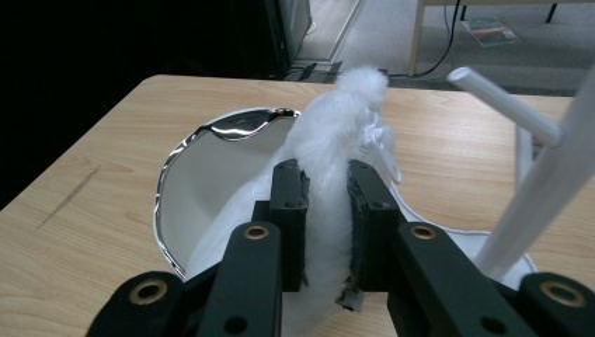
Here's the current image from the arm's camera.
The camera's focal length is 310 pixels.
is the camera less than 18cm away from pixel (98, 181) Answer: no
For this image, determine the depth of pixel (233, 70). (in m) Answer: 1.408m
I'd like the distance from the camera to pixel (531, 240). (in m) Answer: 0.162m
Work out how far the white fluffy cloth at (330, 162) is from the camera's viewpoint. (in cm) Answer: 9.9cm
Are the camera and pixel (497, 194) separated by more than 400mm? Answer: no
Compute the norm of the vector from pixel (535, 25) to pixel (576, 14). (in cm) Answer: 22.2cm
